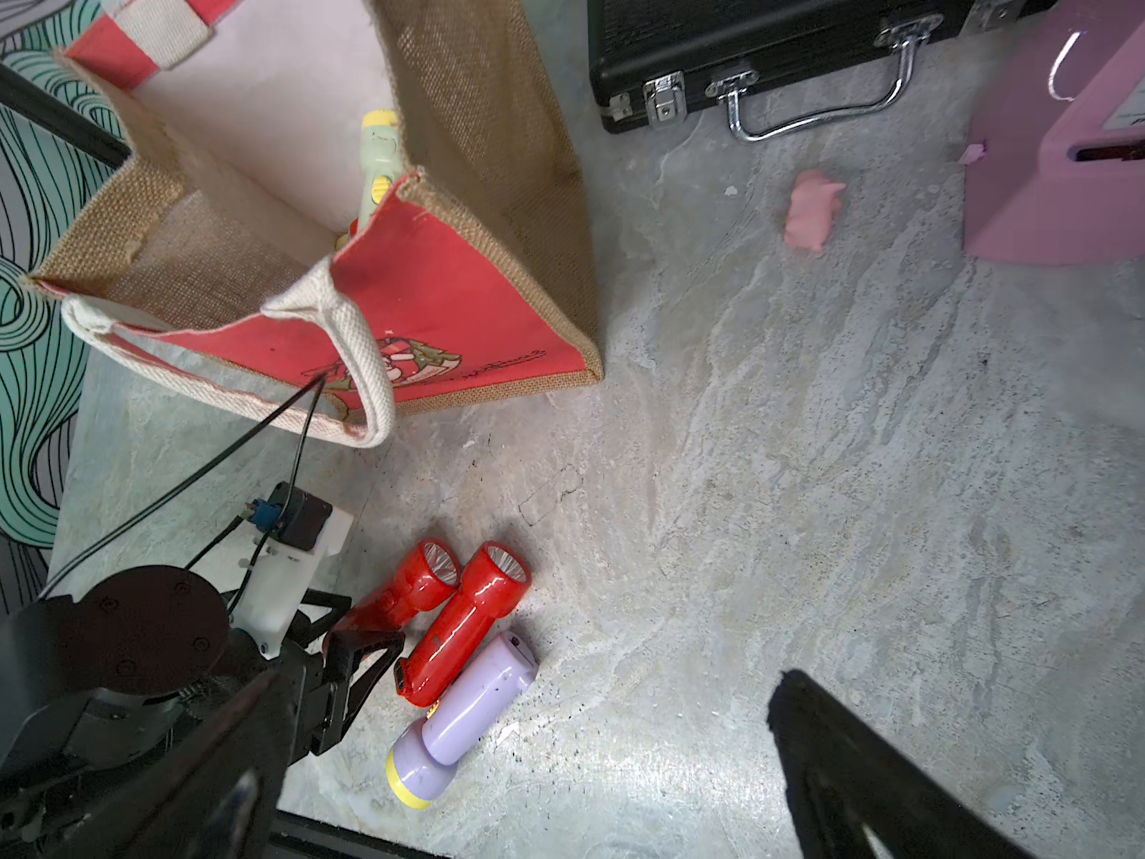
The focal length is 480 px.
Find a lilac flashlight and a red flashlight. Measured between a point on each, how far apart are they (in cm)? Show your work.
Lilac flashlight: at (439, 738), depth ≈ 33.1 cm
Red flashlight: at (497, 580), depth ≈ 33.2 cm
Offset in the image plane ≈ 10.8 cm
Depth offset = 33.2 - 33.1 = 0.1 cm
Straight-line distance = √(offset in the image plane² + depth offset²) = √(10.8² + 0.1²) = 10.8 cm
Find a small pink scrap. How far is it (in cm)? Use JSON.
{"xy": [816, 204], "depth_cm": 31.5}
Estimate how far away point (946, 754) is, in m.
0.264
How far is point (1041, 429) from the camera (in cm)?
27.5
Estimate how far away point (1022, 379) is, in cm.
28.2
